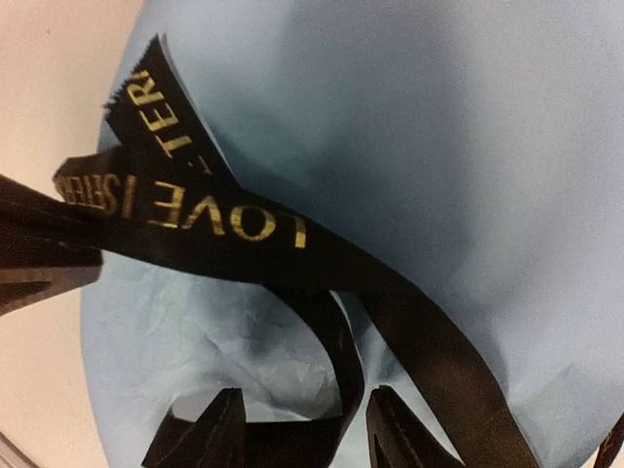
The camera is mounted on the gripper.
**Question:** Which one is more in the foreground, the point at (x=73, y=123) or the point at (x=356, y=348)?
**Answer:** the point at (x=356, y=348)

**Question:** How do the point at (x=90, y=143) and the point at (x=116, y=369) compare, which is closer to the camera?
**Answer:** the point at (x=116, y=369)

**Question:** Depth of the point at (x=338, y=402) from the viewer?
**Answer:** around 9.9 centimeters

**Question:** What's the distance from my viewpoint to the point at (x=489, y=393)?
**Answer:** around 8.7 centimeters

